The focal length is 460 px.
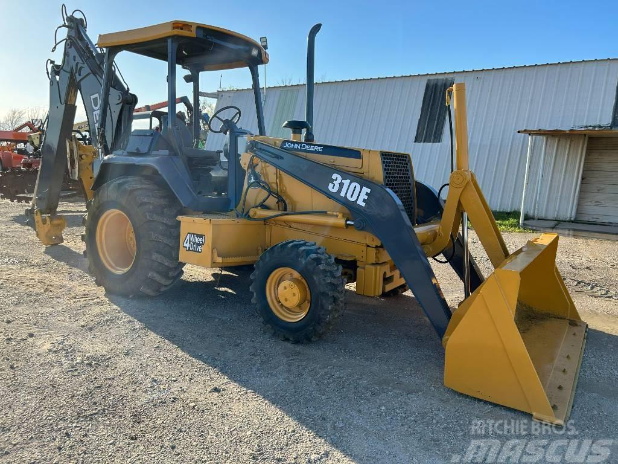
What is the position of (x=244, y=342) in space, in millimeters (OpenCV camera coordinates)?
(-584, 991, 4156)

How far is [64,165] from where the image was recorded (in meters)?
7.64

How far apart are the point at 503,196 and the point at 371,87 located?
5925 mm

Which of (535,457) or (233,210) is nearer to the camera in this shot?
(535,457)

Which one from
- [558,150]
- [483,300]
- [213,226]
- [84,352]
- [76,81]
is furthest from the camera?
[558,150]

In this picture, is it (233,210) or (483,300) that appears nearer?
(483,300)

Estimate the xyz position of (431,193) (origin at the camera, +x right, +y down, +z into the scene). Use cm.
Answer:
(140, -44, 527)

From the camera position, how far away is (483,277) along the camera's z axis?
473cm

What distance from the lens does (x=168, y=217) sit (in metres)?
4.99

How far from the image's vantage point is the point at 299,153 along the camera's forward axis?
4559 millimetres

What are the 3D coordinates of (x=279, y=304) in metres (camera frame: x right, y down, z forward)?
(-0.27, 0.65, 4.19)

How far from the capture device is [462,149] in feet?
13.0

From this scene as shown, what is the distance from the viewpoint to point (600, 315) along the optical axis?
5168 mm

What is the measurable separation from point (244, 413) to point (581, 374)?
2646 mm

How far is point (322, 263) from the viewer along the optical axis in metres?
3.80

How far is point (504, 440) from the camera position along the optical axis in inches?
108

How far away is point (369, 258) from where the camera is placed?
418cm

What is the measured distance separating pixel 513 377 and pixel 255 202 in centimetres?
297

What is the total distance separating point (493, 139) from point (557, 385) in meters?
11.9

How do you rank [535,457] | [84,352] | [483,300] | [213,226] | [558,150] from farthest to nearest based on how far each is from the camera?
1. [558,150]
2. [213,226]
3. [84,352]
4. [483,300]
5. [535,457]

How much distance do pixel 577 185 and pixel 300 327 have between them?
38.0ft

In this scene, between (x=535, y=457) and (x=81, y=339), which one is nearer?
(x=535, y=457)

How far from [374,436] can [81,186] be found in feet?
21.3
